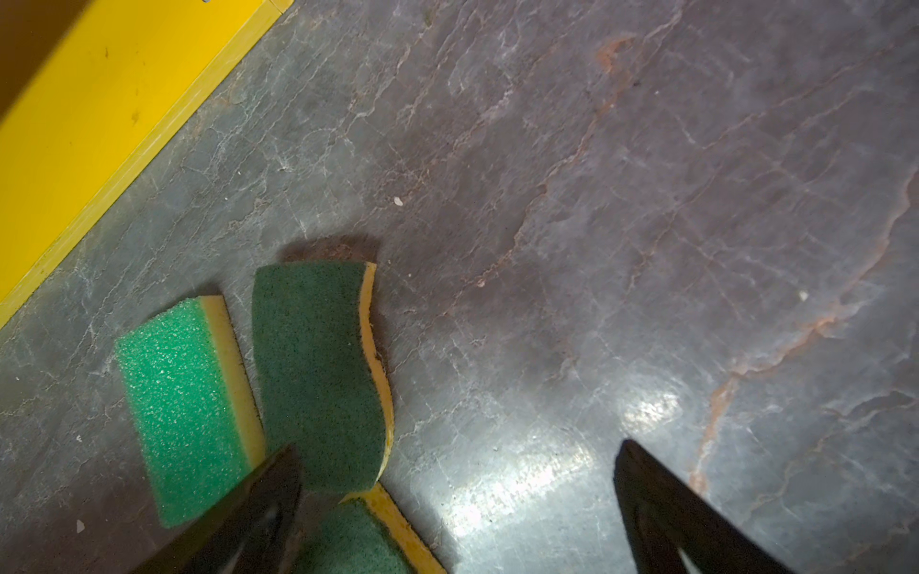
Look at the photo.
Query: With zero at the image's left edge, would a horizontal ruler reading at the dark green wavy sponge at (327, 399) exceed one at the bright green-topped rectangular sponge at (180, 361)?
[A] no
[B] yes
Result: B
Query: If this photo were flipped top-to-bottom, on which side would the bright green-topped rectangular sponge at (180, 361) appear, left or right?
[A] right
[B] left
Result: B
